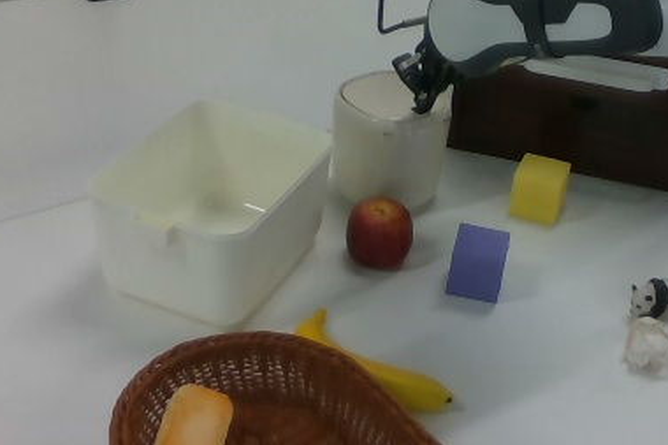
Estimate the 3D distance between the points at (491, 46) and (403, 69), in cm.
25.9
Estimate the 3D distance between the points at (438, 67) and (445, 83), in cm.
4.6
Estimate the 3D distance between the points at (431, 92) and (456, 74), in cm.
3.8
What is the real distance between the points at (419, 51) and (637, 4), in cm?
40.3
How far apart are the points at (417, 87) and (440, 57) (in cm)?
5.0
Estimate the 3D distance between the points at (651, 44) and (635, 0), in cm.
3.7
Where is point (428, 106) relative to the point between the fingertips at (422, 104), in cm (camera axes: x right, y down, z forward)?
0.6, 0.3, -1.4
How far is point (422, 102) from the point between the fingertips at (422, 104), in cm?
1.8
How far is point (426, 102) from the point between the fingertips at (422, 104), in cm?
2.2
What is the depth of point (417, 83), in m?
1.20
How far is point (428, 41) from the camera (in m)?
1.16
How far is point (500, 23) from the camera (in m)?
0.91
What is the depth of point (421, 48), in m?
1.18
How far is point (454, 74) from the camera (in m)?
1.21
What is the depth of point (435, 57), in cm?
117.1
